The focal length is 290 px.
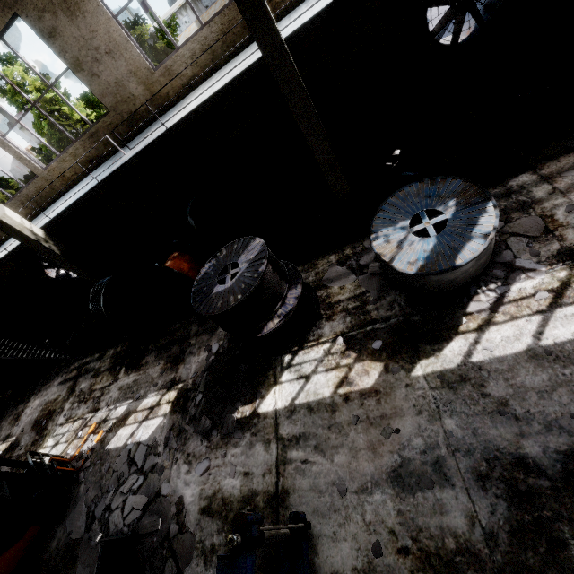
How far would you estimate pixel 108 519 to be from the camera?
241 inches

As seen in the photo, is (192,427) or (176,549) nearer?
(176,549)

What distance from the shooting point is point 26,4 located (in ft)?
23.5

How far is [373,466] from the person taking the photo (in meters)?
4.41

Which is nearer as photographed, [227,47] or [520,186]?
[520,186]

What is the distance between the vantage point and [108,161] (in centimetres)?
978

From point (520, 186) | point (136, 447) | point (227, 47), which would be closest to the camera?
point (520, 186)

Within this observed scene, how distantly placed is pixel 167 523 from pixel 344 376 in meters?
4.54

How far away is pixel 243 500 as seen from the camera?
5.13 meters

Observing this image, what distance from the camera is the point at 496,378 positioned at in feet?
13.9

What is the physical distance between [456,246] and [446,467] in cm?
333

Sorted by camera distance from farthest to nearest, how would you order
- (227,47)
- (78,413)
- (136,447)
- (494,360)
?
(78,413)
(227,47)
(136,447)
(494,360)

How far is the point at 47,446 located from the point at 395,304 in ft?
38.1

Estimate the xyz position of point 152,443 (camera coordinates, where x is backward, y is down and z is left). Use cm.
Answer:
(-704, 384, 331)

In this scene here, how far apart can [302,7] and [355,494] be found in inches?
403

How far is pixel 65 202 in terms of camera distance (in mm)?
9469

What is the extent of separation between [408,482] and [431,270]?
322 cm

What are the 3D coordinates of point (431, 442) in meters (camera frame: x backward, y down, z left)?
(-4.21, 2.28, -2.12)

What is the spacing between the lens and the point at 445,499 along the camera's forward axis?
3797 millimetres

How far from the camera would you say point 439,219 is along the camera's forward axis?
512 centimetres

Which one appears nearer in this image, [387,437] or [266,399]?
[387,437]

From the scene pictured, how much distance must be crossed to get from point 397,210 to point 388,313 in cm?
204

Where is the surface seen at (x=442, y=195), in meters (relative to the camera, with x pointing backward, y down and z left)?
(-5.25, -1.67, -2.85)
